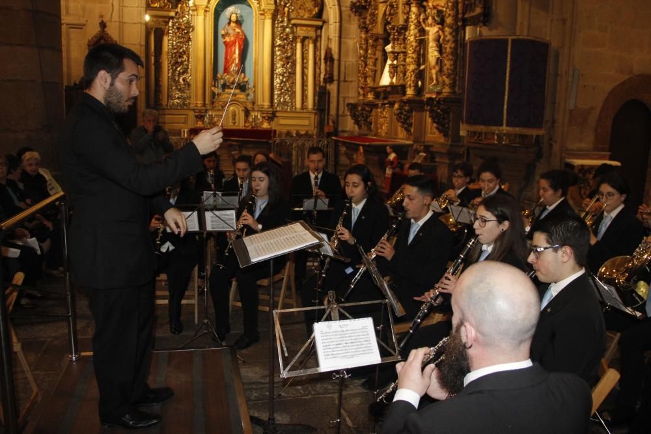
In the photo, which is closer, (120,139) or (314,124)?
(120,139)

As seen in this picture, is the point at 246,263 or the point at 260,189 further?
the point at 260,189

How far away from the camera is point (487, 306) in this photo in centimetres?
163

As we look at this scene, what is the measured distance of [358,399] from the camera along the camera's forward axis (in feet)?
12.9

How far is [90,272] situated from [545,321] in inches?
79.9

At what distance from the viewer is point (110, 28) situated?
12430mm

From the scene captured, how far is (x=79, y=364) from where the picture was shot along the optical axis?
370 cm

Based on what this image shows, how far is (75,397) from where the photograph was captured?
3246mm

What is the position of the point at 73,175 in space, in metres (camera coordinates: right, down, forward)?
(-1.14, -0.19, 2.72)

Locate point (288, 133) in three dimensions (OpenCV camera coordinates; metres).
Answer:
(-0.90, -2.01, 14.45)

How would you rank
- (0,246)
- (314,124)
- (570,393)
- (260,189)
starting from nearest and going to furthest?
(570,393), (0,246), (260,189), (314,124)

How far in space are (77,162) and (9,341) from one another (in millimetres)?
818

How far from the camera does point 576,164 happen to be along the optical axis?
7.20 meters

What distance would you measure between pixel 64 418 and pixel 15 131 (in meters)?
4.03

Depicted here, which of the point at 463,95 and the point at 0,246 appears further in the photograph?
the point at 463,95

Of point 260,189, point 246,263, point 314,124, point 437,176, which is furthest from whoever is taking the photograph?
point 314,124

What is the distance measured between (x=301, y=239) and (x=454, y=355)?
1.51 meters

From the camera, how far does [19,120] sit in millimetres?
6062

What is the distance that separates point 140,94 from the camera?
13.0 metres

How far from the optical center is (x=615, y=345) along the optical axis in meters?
3.92

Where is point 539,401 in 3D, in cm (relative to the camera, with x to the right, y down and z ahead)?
(57, 49, 161)

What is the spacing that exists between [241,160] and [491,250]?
3.71m

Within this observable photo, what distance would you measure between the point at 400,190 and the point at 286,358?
262 cm
